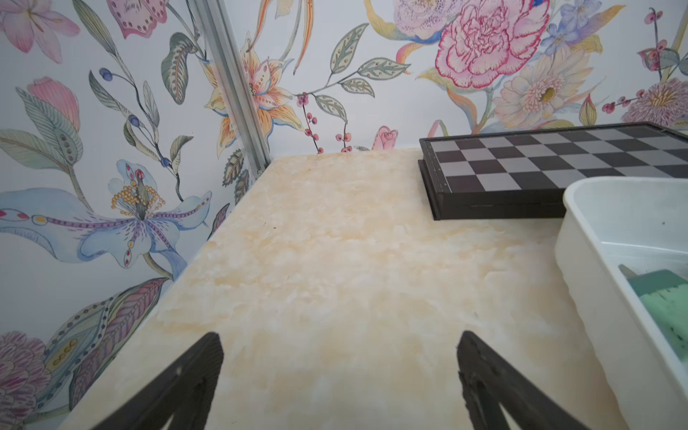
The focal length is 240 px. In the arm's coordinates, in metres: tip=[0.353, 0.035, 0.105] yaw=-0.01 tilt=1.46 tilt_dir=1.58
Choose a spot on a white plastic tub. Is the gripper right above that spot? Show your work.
White plastic tub: at (624, 224)
Going straight down, the gripper lands: below the image
Gap right in the image ≈ 0.249 m
Gap up in the image ≈ 0.122 m
Image right, in the arm's axes = (cos(yaw), sin(yaw)) = (cos(-0.01), sin(-0.01)) = (1.000, -0.010)
Image up, in the arm's axes = (-sin(yaw), cos(yaw)) = (0.010, 1.000)
Move = gap right × image right + gap up × image up = 0.249 × (1.000, -0.010) + 0.122 × (0.010, 1.000) = (0.250, 0.120) m
New position = tip + move = (0.353, 0.035) + (0.250, 0.120) = (0.603, 0.155) m
Length of the move = √(0.250² + 0.120²) = 0.277 m
Lined up (within 0.02 m)? 0.277 ≥ 0.02, so no
